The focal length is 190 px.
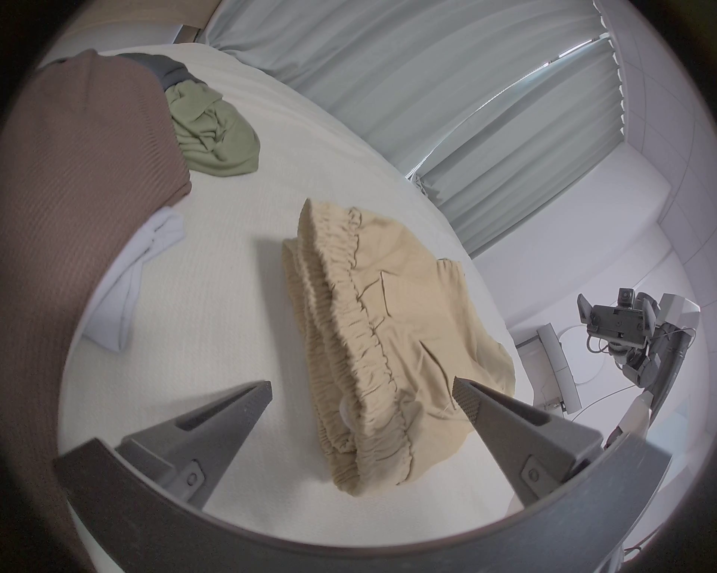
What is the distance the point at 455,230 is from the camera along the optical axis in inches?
65.22

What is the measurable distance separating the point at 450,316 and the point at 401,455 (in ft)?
0.79

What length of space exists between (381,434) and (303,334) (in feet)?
0.24

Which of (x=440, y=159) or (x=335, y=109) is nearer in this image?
(x=335, y=109)

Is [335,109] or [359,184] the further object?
[335,109]

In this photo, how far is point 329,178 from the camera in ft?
0.86

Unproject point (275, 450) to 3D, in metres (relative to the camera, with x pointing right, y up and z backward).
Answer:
(-0.039, -0.077, -0.069)

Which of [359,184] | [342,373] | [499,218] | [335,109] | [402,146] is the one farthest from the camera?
[499,218]

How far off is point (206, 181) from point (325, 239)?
0.404ft

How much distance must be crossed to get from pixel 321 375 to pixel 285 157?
25.5 centimetres

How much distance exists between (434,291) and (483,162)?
147.3cm

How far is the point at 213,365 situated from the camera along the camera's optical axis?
7.4 cm

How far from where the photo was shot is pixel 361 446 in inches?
2.65

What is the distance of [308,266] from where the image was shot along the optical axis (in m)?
0.09

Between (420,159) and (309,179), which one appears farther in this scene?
(420,159)

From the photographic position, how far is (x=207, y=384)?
0.221 ft

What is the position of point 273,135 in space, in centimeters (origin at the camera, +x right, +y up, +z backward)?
(-12.5, 22.2, -22.4)

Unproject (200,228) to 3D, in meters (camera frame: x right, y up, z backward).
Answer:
(-0.101, 0.037, -0.100)

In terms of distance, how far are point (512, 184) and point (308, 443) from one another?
6.609 feet

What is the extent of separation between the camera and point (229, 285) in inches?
3.88

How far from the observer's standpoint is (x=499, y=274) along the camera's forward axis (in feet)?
5.76

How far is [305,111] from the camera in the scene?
45.9 centimetres

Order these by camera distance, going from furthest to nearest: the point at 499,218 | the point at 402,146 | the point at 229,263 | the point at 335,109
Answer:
the point at 499,218 > the point at 402,146 > the point at 335,109 > the point at 229,263
